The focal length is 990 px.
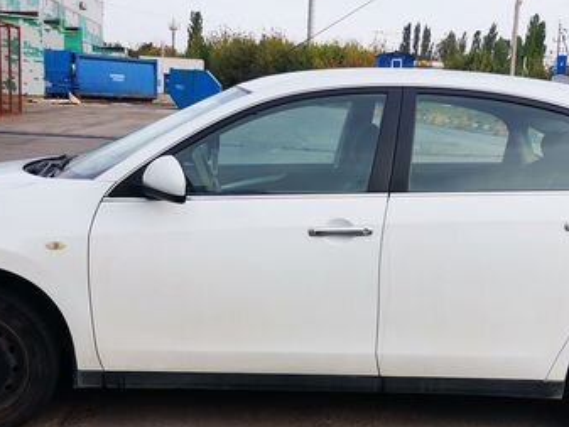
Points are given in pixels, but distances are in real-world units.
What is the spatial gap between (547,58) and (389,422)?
70.0m

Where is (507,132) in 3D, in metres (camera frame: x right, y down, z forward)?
(1.08, -0.39, 4.80)

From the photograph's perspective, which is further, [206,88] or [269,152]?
[206,88]

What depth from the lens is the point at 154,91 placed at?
60.0 m

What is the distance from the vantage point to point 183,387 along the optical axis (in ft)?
15.1

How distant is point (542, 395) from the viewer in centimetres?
465

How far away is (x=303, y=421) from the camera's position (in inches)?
194

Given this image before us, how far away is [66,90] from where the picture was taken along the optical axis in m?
57.6

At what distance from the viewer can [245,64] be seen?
36587 millimetres

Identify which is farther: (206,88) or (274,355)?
(206,88)

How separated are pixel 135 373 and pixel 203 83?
78.5 ft

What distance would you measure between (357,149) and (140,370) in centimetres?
145

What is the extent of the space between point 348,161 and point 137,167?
3.24 feet

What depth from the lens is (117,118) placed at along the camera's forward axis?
3781 cm

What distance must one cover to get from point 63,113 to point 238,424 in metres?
36.5

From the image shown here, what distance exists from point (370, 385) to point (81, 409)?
1.52 meters

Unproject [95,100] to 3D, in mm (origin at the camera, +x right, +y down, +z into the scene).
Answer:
(-11279, -6702, 60286)

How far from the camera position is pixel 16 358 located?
4561 millimetres

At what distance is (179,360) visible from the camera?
14.9 ft

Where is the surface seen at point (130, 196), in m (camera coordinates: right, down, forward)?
(-0.69, -0.07, 4.51)
